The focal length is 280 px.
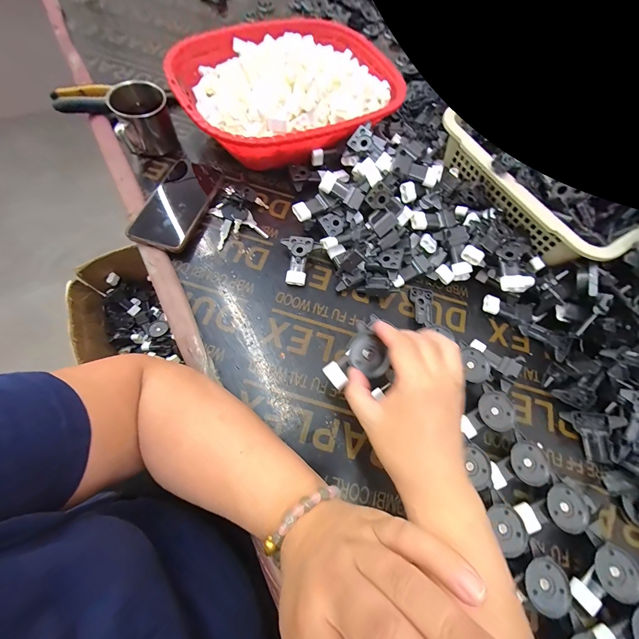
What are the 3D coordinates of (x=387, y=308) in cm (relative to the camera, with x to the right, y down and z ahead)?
(9.7, -1.5, 40.1)

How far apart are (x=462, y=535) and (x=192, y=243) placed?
0.43m

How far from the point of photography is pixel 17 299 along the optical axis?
43.05 inches

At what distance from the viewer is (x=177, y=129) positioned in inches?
18.83

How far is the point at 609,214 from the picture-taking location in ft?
1.14

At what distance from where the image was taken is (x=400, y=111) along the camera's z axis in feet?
1.82

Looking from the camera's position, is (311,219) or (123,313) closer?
(311,219)

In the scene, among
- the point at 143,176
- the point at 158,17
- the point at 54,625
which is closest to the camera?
the point at 54,625

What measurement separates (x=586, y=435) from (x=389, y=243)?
1.123 feet

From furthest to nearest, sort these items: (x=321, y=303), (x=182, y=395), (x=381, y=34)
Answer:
(x=381, y=34) → (x=321, y=303) → (x=182, y=395)

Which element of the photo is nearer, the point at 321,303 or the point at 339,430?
the point at 339,430

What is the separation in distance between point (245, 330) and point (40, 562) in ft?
0.80

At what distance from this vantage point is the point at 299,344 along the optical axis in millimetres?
366

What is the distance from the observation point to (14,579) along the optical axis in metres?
0.15

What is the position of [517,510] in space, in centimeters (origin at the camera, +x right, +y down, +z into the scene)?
(21.8, 20.9, 31.1)

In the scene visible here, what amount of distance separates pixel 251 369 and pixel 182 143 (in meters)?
0.41

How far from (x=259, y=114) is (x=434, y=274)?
0.34 meters

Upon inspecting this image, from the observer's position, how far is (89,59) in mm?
508

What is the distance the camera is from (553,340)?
396mm

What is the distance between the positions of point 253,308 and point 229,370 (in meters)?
0.09

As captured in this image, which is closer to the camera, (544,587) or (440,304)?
(544,587)

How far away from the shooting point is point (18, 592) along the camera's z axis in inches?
5.81

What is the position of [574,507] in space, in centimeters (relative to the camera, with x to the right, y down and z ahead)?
(27.2, 20.0, 30.2)
